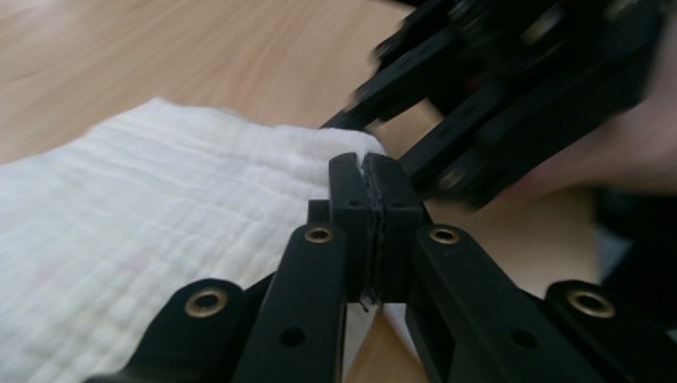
(1) I'd like to know which is nearer the camera: pixel (x=324, y=71) or pixel (x=377, y=85).
Solution: pixel (x=377, y=85)
(2) I'd like to know which is nearer the camera: pixel (x=329, y=289) or the white folded woven cloth near (x=158, y=216).
Solution: pixel (x=329, y=289)
(3) I'd like to know which is nearer the camera: pixel (x=526, y=153) or pixel (x=47, y=213).
Solution: pixel (x=526, y=153)
(4) I'd like to know which is nearer the camera: pixel (x=2, y=276) or pixel (x=64, y=144).
Solution: pixel (x=2, y=276)
(5) Estimate the distance that separates pixel (x=526, y=153) and the white folded woven cloth near (x=158, y=216). No need to be exact.
Solution: approx. 15cm
(6) Any idea how far pixel (x=324, y=71) is from pixel (x=329, y=289)? No need to be exact.
Solution: approx. 20cm
